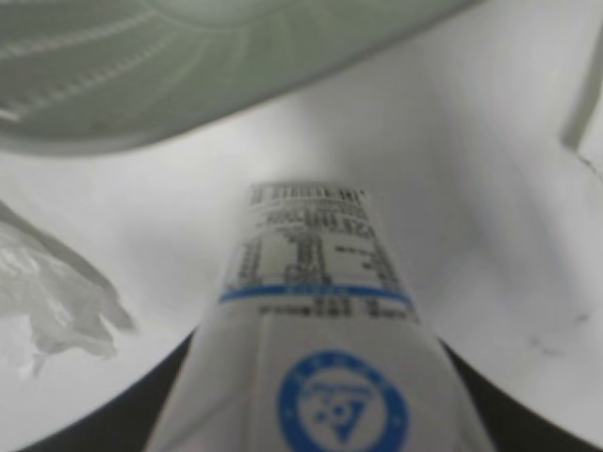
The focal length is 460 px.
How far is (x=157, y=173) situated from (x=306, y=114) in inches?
2.05

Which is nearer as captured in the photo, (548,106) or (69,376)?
(548,106)

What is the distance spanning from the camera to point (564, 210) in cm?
16.0

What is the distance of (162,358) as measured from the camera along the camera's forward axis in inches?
6.91

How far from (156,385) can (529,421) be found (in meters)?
0.059

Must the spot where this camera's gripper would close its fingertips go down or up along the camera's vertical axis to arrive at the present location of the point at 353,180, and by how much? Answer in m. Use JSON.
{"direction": "up", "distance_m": 0.043}

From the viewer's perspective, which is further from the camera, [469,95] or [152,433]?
[469,95]

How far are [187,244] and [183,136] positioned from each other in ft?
0.124

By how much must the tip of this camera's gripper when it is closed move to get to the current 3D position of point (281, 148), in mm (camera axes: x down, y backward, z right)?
(-53, -30, -10)

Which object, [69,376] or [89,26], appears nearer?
[89,26]

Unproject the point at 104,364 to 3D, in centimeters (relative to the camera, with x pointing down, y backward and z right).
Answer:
(5.8, -17.5, -7.5)

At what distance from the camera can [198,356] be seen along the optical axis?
85 mm

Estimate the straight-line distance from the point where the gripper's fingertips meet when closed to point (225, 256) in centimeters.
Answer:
5.1

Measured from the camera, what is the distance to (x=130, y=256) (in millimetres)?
161

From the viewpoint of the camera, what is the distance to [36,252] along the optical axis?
0.149m

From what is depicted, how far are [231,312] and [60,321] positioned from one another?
0.083 m

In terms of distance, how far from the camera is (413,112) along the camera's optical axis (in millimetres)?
147

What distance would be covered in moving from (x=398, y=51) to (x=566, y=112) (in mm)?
58

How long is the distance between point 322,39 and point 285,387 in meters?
0.105

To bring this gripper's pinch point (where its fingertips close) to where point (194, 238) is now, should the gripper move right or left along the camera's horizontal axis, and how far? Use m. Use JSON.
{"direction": "left", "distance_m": 0.040}

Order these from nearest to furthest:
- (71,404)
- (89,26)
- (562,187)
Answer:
1. (89,26)
2. (562,187)
3. (71,404)

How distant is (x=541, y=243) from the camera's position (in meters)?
0.164

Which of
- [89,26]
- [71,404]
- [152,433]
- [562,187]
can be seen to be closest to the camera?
[152,433]

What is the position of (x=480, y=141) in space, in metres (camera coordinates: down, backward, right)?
(-0.023, -0.151, 0.057)

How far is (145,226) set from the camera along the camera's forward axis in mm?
157

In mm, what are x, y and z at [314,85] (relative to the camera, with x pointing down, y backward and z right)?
(-39, -143, 3)

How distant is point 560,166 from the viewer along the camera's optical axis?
0.507ft
